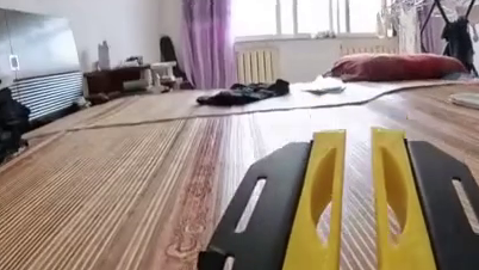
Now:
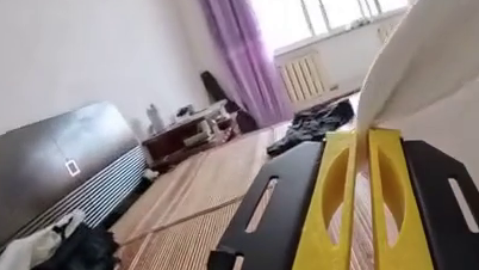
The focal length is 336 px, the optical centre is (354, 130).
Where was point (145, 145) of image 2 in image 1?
[86, 76]
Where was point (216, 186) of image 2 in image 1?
[139, 115]
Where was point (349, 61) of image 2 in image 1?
[304, 66]
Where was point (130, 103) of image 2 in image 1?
[85, 33]
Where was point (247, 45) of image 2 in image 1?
[213, 23]
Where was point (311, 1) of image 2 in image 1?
[286, 1]
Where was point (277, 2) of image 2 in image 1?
out of view
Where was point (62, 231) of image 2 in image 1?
out of view
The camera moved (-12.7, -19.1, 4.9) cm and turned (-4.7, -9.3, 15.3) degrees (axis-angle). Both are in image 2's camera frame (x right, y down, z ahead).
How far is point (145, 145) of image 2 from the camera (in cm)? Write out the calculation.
Match in image 1: (86, 76)
Lens distortion: too large to triangulate
Depth by eye: about 233.9 cm
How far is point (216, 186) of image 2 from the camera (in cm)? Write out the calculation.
Match in image 1: (139, 115)
Lens distortion: too large to triangulate
Depth by eye: about 135.7 cm
